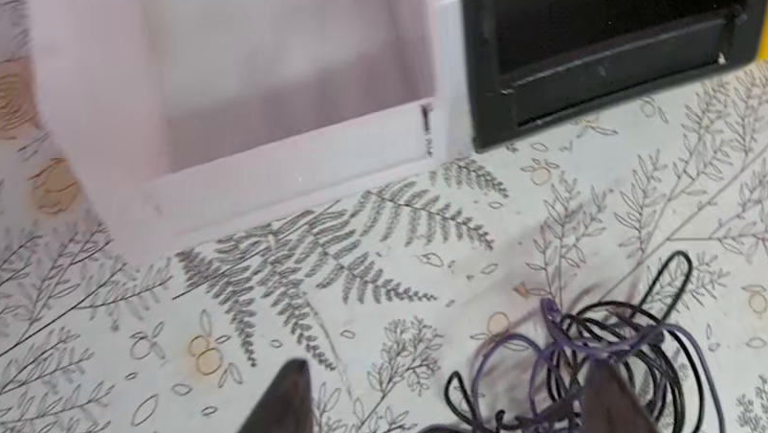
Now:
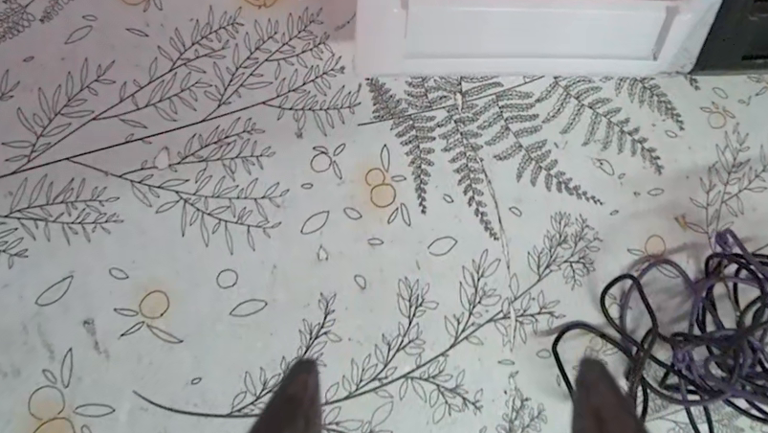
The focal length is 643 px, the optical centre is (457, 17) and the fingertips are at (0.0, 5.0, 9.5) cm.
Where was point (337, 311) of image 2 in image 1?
out of view
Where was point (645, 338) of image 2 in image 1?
[497, 425]
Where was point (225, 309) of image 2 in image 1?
out of view
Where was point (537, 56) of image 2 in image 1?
[311, 190]
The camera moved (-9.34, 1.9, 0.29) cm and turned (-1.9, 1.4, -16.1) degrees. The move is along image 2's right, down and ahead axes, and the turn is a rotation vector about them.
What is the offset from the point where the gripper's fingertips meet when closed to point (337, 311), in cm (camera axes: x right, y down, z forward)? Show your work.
Match in image 1: out of view, so can't triangulate
Depth by eye: about 21.1 cm
Right of the camera: about -3.9 cm
Down from the camera: about 9.0 cm
From the fingertips = (right, down, depth) - fingertips = (-3.9, 9.0, 21.1) - (0.0, 5.0, 9.5) = (-3.9, 4.0, 11.6) cm
Between the fingers? no
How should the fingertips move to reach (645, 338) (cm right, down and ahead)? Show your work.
Match in image 1: (497, 425)
Lens distortion: small
Corrected for the turn = (497, 425) rotated by (1.9, -1.4, 16.1) degrees = (371, 389)
Disparity in x = 371 - 645 = -274 px
Pixels from centre = 371 - 457 = -86 px
Depth = (focal length * move right - pixels from centre * move ahead) / disparity = (643 * (-9.34) - (-86) * 0.29) / (-274) = (-6005.62 - (-24.94)) / (-274) = -5980.68 / (-274) = 21.8 cm
Right of the camera: about 6.5 cm
Down from the camera: about 10.2 cm
From the fingertips = (right, down, depth) - fingertips = (6.5, 10.2, 21.8) - (0.0, 5.0, 9.5) = (6.5, 5.2, 12.3) cm
Between the fingers? no
